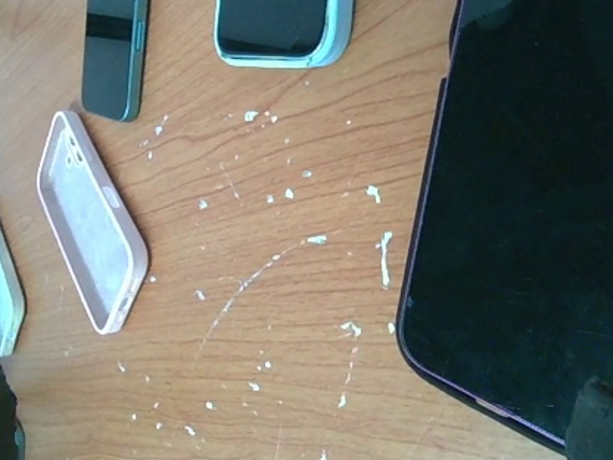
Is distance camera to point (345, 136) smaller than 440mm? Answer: Yes
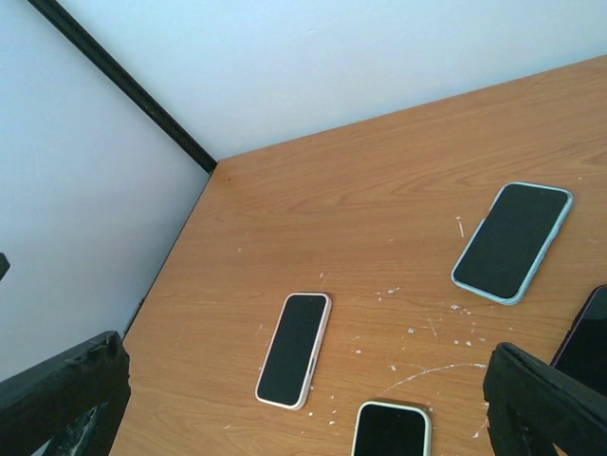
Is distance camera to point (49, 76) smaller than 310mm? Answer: No
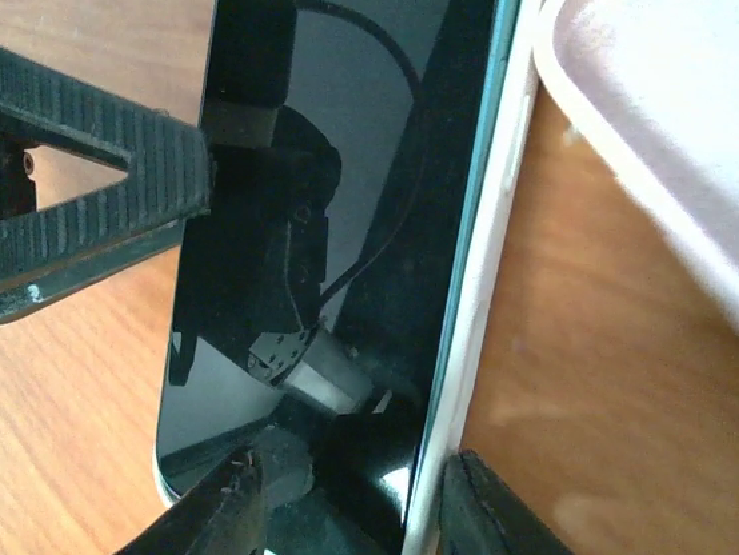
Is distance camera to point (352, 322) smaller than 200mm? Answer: Yes
